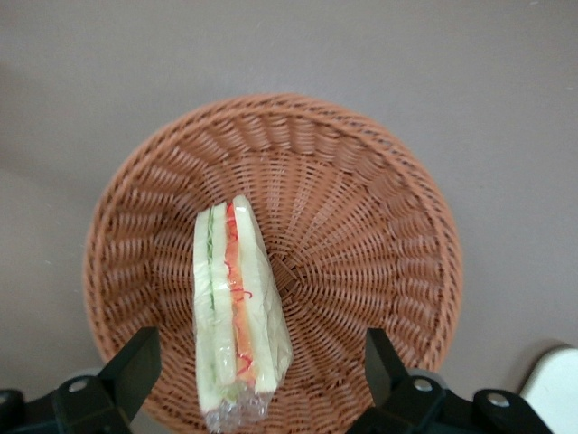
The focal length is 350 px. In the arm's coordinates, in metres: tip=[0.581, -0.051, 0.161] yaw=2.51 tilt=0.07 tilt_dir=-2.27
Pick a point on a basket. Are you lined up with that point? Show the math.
Basket: pixel (362, 227)
Where the gripper would land: (274, 278)
Error right in the picture ≈ 0.076 m
Error up in the picture ≈ 0.031 m
Picture right, in the arm's axes = (cos(yaw), sin(yaw)) = (cos(2.51), sin(2.51)) = (-0.807, 0.590)
Picture up, in the arm's axes = (-sin(yaw), cos(yaw)) = (-0.590, -0.807)
Move = error right × picture right + error up × picture up = 0.076 × (-0.807, 0.590) + 0.031 × (-0.590, -0.807) = (-0.080, 0.020) m
New position = tip + move = (0.581, -0.051) + (-0.080, 0.020) = (0.501, -0.031) m
Length of the move = √((-0.080)² + 0.020²) = 0.082 m
Lined up (within 0.02 m)? 0.082 ≥ 0.02, so no
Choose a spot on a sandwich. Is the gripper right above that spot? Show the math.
Sandwich: pixel (237, 311)
Where the gripper would land: (274, 278)
Error right in the picture ≈ -0.023 m
Error up in the picture ≈ -0.014 m
Picture right, in the arm's axes = (cos(yaw), sin(yaw)) = (cos(2.51), sin(2.51)) = (-0.807, 0.590)
Picture up, in the arm's axes = (-sin(yaw), cos(yaw)) = (-0.590, -0.807)
Move = error right × picture right + error up × picture up = -0.023 × (-0.807, 0.590) + (-0.014) × (-0.590, -0.807) = (0.027, -0.002) m
New position = tip + move = (0.581, -0.051) + (0.027, -0.002) = (0.608, -0.053) m
Length of the move = √(0.027² + (-0.002)²) = 0.027 m
Lined up (within 0.02 m)? 0.027 ≥ 0.02, so no
